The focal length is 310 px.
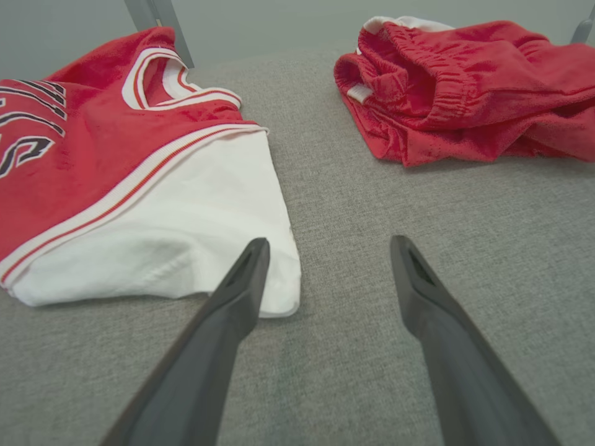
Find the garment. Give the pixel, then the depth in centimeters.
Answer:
(77, 155), 22.3 centimeters

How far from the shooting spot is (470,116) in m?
0.158

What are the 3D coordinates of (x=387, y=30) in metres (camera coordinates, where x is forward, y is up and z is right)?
(0.209, 0.136, 0.063)

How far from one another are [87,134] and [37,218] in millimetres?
92

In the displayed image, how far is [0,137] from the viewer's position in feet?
0.705

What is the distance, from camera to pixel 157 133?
0.642ft

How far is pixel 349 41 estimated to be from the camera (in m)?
0.366

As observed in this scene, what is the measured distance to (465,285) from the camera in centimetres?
13.4

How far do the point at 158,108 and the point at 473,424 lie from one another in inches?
10.56

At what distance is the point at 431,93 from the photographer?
18.1 cm

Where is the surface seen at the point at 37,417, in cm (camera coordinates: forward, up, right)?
(12.3, -7.8, -10.4)

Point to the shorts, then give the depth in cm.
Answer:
(493, 87), 14.7 cm

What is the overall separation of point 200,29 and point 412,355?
2.229ft

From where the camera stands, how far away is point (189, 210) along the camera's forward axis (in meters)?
0.165

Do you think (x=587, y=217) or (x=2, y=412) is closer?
(x=2, y=412)

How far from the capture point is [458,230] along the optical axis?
5.98 inches

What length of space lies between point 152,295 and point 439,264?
13.6 centimetres

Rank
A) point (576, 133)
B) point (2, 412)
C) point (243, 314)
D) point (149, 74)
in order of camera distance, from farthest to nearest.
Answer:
point (149, 74) → point (576, 133) → point (2, 412) → point (243, 314)

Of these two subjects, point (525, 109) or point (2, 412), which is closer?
point (2, 412)
